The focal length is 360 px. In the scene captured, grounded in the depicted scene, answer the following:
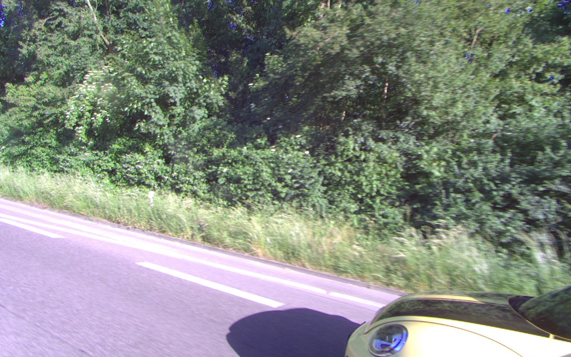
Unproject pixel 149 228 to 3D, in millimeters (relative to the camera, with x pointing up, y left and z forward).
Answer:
(-1494, 4236, 10783)

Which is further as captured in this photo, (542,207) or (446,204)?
(446,204)

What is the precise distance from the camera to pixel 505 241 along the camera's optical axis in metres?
8.46

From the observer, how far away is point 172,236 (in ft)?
34.0

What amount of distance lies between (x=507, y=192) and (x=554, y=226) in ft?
3.78

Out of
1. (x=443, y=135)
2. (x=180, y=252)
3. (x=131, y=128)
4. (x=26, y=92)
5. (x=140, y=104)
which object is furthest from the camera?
(x=26, y=92)

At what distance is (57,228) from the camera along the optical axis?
9.16 metres

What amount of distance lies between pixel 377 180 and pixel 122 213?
8257mm

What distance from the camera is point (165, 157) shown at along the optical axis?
52.9ft

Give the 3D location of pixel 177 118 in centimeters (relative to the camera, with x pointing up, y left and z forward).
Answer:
(242, 458, 1501)

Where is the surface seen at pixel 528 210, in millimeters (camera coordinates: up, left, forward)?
(-743, -5755, 8851)

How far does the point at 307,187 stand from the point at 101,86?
10.4m

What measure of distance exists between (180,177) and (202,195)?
1.16 meters

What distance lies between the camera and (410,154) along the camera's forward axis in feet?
37.3

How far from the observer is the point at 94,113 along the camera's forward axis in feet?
58.1

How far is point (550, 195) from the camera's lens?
8769mm

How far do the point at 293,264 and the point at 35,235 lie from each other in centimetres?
609

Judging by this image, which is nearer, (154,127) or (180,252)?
(180,252)

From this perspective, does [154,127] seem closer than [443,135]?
No

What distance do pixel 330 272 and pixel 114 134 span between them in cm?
1287

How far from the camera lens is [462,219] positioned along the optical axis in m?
9.46

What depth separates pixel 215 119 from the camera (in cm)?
1462

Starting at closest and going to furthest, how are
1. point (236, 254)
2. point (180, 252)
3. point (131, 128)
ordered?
point (180, 252)
point (236, 254)
point (131, 128)
